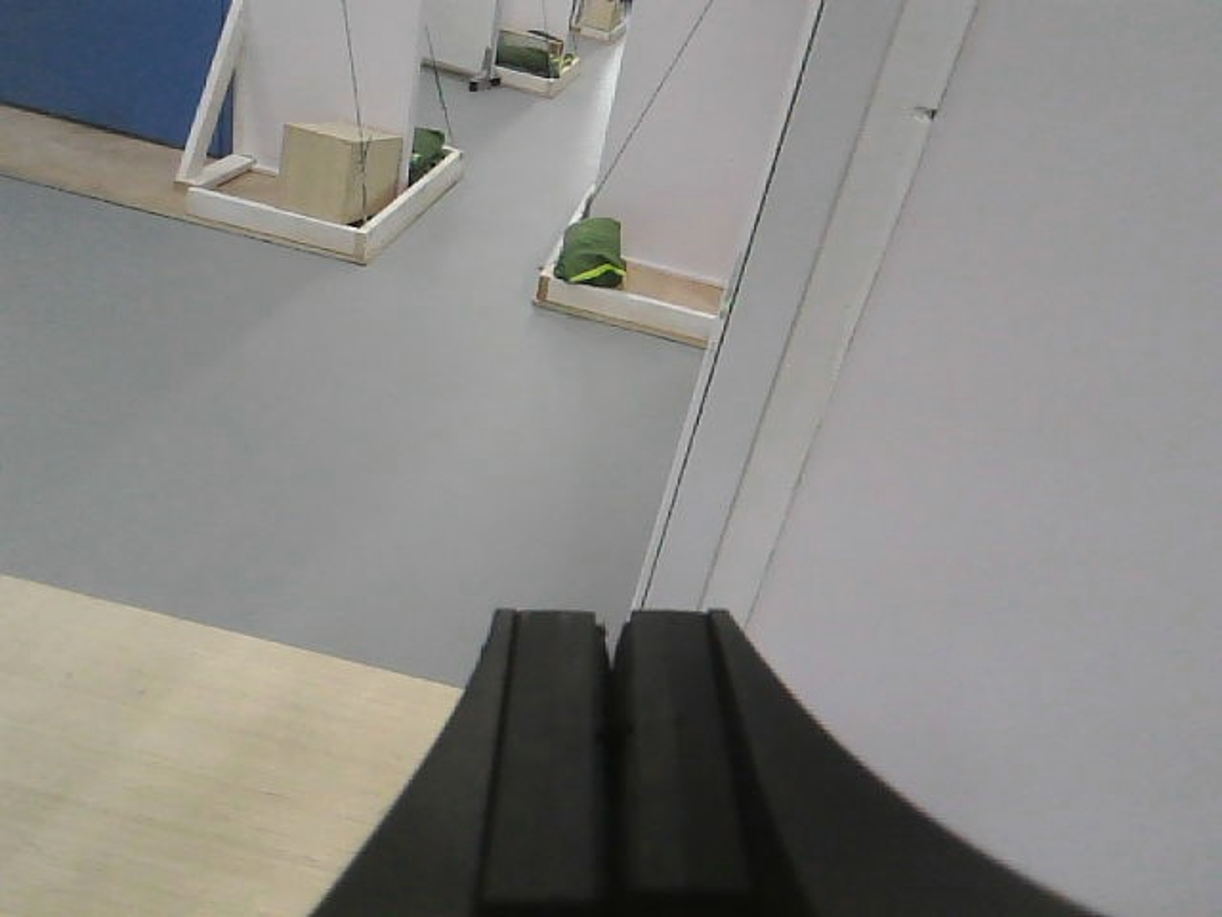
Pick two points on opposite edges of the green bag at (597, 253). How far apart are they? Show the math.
Physical size ≈ 17.7 cm
Edge pixels: (560, 253), (619, 253)
Apparent size = 619 − 560 = 59 px
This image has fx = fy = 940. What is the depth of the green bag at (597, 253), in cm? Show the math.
Depth = focal length × physical size ÷ apparent size = 940 × 17.7 ÷ 59 = 282.0 cm
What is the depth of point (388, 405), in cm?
207.9
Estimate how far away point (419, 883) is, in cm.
7.0
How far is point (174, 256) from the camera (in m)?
2.490
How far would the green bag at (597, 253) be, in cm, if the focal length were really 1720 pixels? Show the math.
Depth = focal length × physical size ÷ apparent size = 1720 × 17.7 ÷ 59 = 516.0 cm
